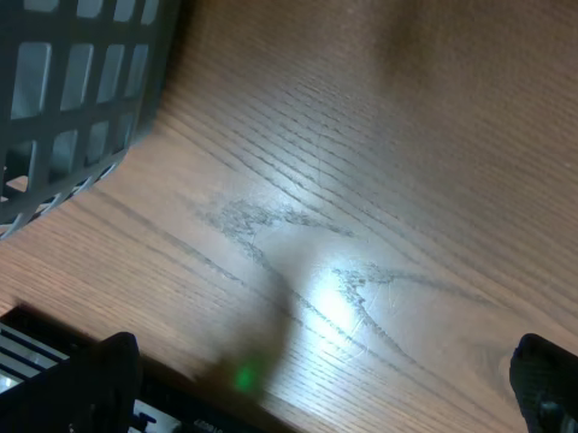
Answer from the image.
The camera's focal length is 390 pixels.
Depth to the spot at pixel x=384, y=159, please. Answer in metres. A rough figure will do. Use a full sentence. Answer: In this image, the depth of the spot at pixel x=384, y=159 is roughly 0.24 m.
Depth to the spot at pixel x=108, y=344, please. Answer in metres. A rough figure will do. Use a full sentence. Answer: In this image, the depth of the spot at pixel x=108, y=344 is roughly 0.09 m.
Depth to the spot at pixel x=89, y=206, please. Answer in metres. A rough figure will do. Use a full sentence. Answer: In this image, the depth of the spot at pixel x=89, y=206 is roughly 0.30 m.
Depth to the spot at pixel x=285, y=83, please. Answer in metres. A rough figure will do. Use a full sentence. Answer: In this image, the depth of the spot at pixel x=285, y=83 is roughly 0.23 m.
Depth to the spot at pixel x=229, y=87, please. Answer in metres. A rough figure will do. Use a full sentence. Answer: In this image, the depth of the spot at pixel x=229, y=87 is roughly 0.24 m.
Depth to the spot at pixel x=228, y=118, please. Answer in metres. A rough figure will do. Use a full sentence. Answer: In this image, the depth of the spot at pixel x=228, y=118 is roughly 0.25 m.
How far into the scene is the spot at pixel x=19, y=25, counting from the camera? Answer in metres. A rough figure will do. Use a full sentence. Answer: Looking through the camera, the spot at pixel x=19, y=25 is about 0.12 m away.
